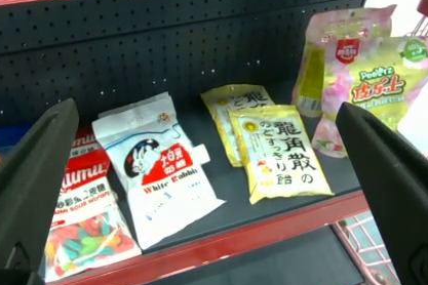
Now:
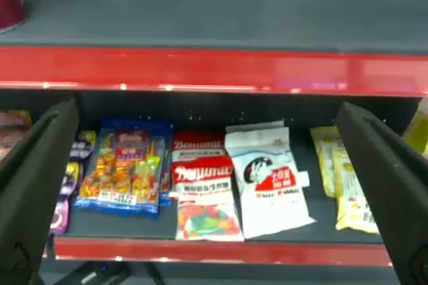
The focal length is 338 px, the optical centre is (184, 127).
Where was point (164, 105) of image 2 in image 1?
[8, 103]
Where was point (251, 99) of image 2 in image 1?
[121, 71]
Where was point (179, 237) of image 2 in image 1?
[49, 277]
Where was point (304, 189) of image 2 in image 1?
[204, 166]
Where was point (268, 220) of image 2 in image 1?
[167, 218]
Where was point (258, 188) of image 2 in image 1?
[145, 180]
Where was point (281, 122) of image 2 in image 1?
[165, 94]
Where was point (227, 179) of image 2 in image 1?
[102, 180]
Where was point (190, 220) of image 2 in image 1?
[62, 249]
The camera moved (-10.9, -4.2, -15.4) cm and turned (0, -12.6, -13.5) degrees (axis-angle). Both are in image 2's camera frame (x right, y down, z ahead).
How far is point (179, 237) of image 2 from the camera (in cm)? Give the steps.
Same point in image 1: (49, 277)
Lens distortion: small
Without the rotation = (49, 277) rotated by (0, 12.6, 13.5) degrees = (100, 242)
Parallax in x = 100 - 179 = -79 px
Pixels from centre = 100 - 184 = -84 px
Depth = (focal length × move right - pixels from centre × move ahead) / parallax = (338 × (-10.9) - (-84) × (-15.4)) / (-79) = (-3684.2 - 1293.6) / (-79) = -4977.8 / (-79) = 63.0 cm
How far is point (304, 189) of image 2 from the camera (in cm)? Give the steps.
Same point in image 1: (204, 166)
Lens distortion: small
Without the rotation = (204, 166) rotated by (0, 12.6, 13.5) degrees = (270, 180)
Parallax in x = 270 - 304 = -34 px
Pixels from centre = 270 - 184 = 86 px
Depth = (focal length × move right - pixels from centre × move ahead) / parallax = (338 × (-10.9) - 86 × (-15.4)) / (-34) = (-3684.2 - (-1324.4)) / (-34) = -2359.8 / (-34) = 69.4 cm
